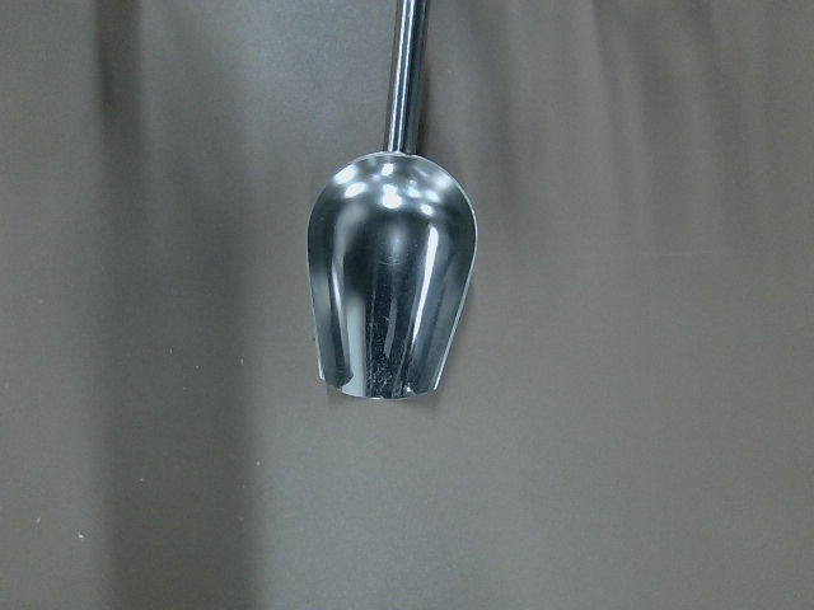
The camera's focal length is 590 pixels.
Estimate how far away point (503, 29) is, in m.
0.380
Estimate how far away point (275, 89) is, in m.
0.368
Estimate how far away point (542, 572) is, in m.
0.373
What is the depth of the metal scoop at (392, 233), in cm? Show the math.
Real size ≈ 19.5 cm
Endpoints: (392, 61), (392, 398)
Size in pixels = 398 − 61 = 337 px
Depth = focal length × real size ÷ size in pixels = 590 × 19.5 ÷ 337 = 34.1 cm
